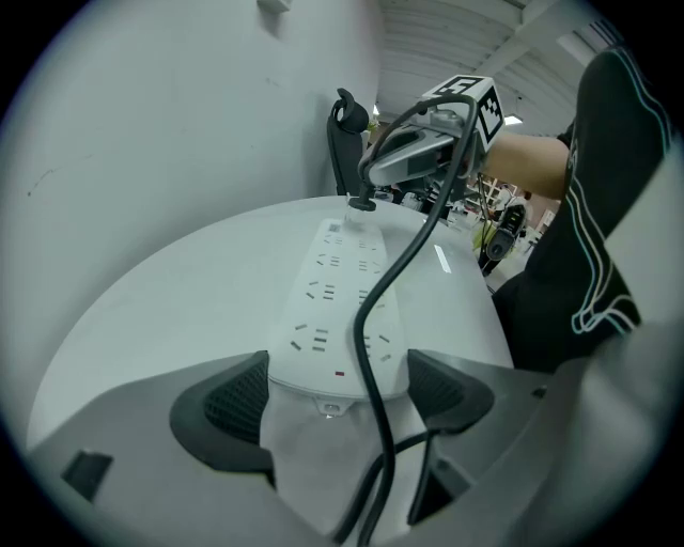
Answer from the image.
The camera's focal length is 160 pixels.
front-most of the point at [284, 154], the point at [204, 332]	point at [204, 332]
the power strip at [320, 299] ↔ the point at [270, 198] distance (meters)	0.494
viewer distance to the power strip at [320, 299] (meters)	0.123
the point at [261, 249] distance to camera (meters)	0.221
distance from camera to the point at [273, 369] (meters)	0.089
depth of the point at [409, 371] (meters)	0.093
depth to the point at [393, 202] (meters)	1.071
